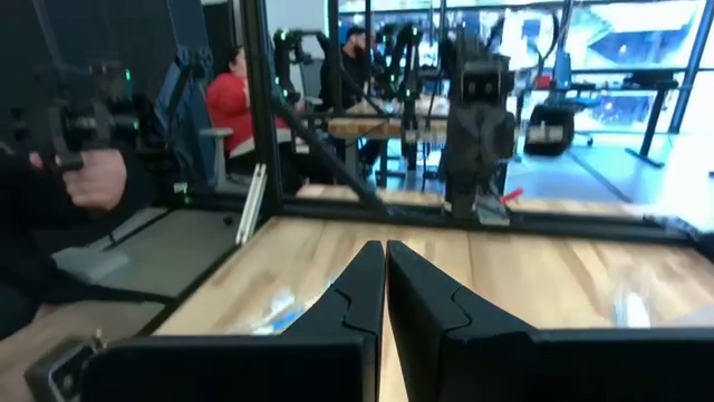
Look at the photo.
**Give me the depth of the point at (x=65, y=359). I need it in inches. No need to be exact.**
Somewhere near 13 inches.

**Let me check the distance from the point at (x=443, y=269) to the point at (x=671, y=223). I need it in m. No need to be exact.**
I'd say 0.41 metres.

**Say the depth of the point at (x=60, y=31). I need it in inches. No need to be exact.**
Somewhere near 82 inches.

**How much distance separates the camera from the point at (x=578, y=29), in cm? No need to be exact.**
It's roughly 368 centimetres from the lens.

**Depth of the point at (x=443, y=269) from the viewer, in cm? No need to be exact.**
That's 53 centimetres.

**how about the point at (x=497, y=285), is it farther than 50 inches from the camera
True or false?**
false

